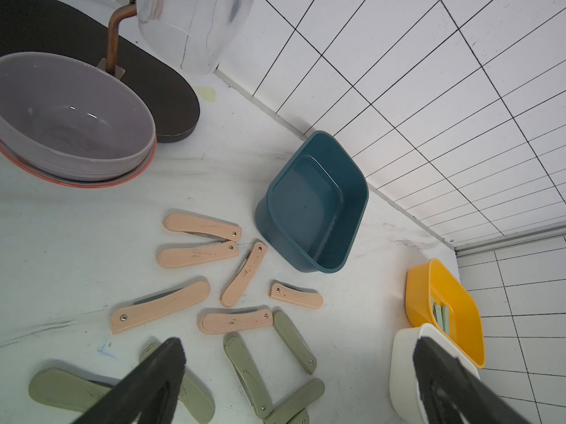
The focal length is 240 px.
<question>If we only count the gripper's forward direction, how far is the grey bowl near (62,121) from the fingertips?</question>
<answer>0.186 m</answer>
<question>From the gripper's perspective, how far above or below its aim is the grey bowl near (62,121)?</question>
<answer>up: 0.058 m</answer>
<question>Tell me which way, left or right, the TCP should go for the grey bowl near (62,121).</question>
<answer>left</answer>
